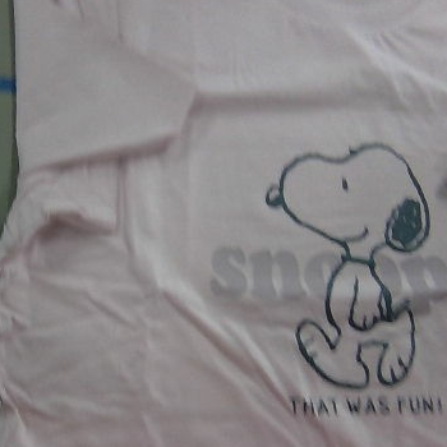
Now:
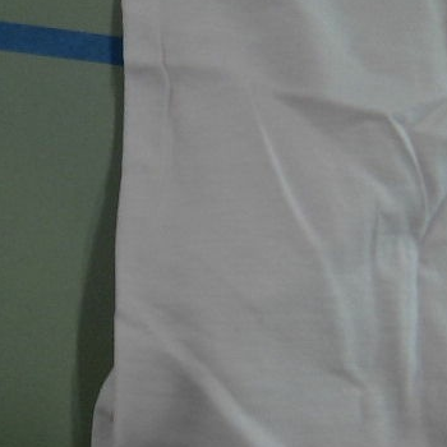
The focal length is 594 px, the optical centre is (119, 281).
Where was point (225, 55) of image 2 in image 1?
[45, 84]
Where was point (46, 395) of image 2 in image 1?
out of view
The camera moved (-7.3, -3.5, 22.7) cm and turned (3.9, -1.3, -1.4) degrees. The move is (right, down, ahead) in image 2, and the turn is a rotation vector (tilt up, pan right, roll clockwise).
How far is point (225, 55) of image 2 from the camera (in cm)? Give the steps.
Match in image 1: (45, 84)
Lens distortion: small
With the camera's turn undone = (45, 84) rotated by (-3.9, 1.3, 1.4) degrees = (64, 127)
Disparity in x = 64 − 225 = -161 px
Pixels from centre = 64 − 119 = -55 px
Depth = (focal length × move right − pixels from centre × move ahead) ÷ disparity = (594 × (-7.3) − (-55) × 22.7) ÷ (-161) = (-4336.2 − (-1248.5)) ÷ (-161) = -3087.7 ÷ (-161) = 19.2 cm
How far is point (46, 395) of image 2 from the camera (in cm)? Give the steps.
Match in image 1: out of view, so can't triangulate
Depth by eye ≈ 16.9 cm
